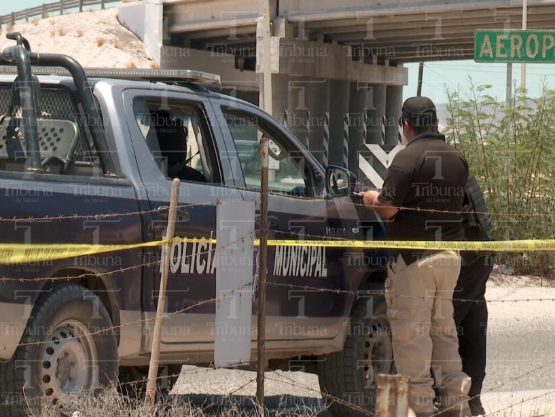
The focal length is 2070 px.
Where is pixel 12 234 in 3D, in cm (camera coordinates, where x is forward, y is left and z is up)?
(1018, 130, -13)

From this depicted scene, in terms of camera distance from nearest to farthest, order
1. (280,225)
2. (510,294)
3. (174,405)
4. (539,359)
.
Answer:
(174,405), (280,225), (539,359), (510,294)

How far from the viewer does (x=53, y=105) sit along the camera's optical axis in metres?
12.8

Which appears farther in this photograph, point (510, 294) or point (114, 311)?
point (510, 294)

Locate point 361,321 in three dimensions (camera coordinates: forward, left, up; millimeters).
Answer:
(14267, -581, -777)

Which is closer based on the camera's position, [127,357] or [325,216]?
[127,357]

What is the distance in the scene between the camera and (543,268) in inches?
1133

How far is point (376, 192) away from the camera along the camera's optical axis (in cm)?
1301

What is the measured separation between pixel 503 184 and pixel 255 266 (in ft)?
56.7

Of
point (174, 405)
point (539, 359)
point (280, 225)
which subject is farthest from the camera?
point (539, 359)

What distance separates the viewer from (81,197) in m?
11.0

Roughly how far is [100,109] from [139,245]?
1128 mm

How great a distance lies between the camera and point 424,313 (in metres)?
12.5

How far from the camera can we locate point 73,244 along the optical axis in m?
10.7

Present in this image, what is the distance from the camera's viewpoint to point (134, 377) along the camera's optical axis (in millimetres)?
13943

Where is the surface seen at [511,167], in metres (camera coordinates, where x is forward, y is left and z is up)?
(29.51, -3.34, 0.58)

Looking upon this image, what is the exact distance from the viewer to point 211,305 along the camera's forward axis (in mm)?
12390

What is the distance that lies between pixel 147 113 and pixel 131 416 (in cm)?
304

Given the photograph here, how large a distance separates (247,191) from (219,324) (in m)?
1.80

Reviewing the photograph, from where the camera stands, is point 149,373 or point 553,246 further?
point 553,246

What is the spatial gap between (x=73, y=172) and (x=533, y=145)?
17.7 meters

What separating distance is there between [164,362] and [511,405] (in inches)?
83.5

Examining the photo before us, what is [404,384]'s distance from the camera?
7.86 m
